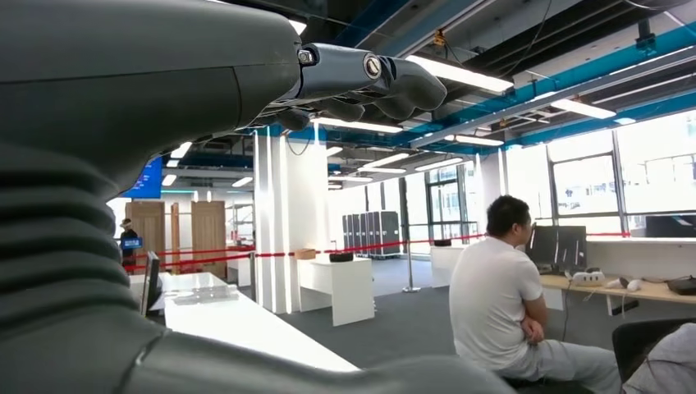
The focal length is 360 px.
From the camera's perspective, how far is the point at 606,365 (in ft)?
5.418
